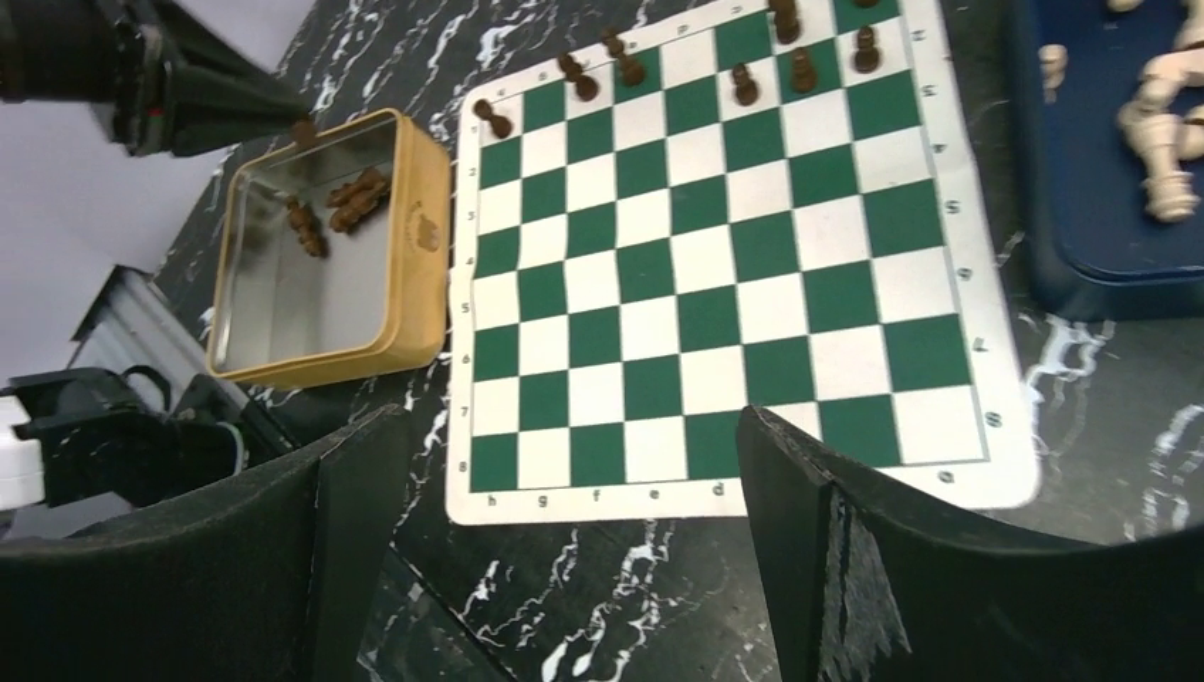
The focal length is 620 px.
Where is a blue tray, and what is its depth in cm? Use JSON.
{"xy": [1152, 287], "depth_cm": 24.0}
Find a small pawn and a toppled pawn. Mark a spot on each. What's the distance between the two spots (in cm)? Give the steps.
Small pawn: pixel (804, 77), depth ≈ 36.2 cm
Toppled pawn: pixel (499, 124), depth ≈ 45.4 cm
Gap across the image ≈ 19.6 cm
Depth gap = 45.4 − 36.2 = 9.2 cm
Distance = √(gap across the image² + depth gap²) = √(19.6² + 9.2²) = 21.7 cm
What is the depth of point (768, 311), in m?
0.348
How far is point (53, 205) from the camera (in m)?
0.584
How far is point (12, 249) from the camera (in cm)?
57.8
